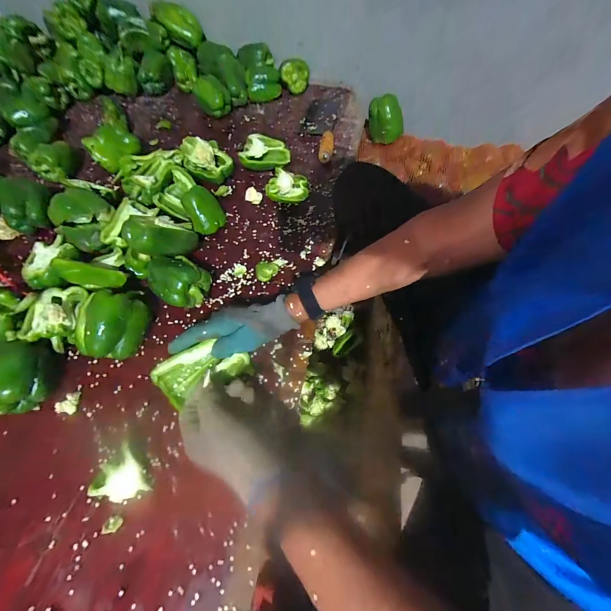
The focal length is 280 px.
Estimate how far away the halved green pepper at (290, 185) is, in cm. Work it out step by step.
Opposite edges: (264, 187), (310, 187)
Real size ≈ 9.3 cm
Size in the image = 310 − 264 = 46 px
Depth = focal length × real size ÷ size in the image = 280 × 9.3 ÷ 46 = 56.6 cm
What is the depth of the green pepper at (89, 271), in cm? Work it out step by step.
Opposite edges: (51, 266), (127, 280)
Real size ≈ 12.2 cm
Size in the image = √((127 − 51)² + (280 − 266)²) = 77 px
Depth = focal length × real size ÷ size in the image = 280 × 12.2 ÷ 77 = 44.4 cm
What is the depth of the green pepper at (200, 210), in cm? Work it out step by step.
Opposite edges: (191, 187), (215, 233)
Real size ≈ 10.0 cm
Size in the image = √((215 − 191)² + (233 − 187)²) = 52 px
Depth = focal length × real size ÷ size in the image = 280 × 10.0 ÷ 52 = 53.8 cm
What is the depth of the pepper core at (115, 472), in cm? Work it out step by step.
Opposite edges: (88, 488), (152, 488)
Real size ≈ 8.1 cm
Size in the image = 152 − 88 = 64 px
Depth = focal length × real size ÷ size in the image = 280 × 8.1 ÷ 64 = 35.4 cm
